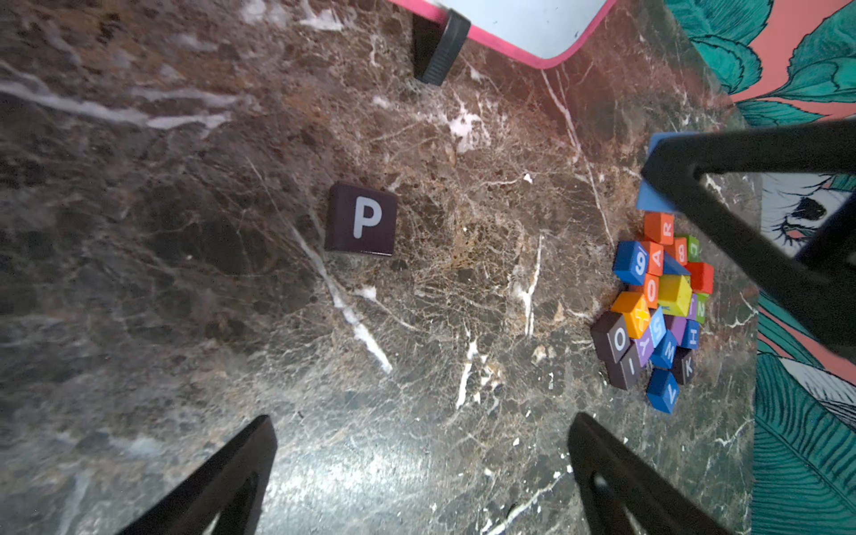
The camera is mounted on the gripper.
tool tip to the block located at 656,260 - 31 cm.
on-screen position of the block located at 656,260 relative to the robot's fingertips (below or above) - Above.
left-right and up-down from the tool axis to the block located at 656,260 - Right 23 cm; down 5 cm.
